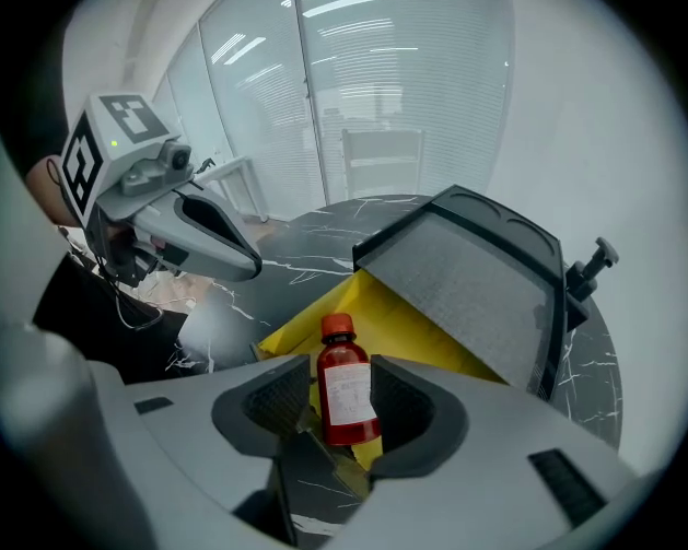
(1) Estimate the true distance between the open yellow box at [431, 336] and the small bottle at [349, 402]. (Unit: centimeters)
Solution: 11.2 cm
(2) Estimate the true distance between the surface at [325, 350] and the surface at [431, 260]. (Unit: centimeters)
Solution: 13.3 cm
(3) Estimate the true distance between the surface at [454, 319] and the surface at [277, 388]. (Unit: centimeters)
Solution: 13.0 cm
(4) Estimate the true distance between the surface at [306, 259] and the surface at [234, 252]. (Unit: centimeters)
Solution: 15.0 cm
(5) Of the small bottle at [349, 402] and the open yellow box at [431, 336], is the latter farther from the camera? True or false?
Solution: True
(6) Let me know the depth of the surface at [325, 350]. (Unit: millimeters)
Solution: 132 mm or so.
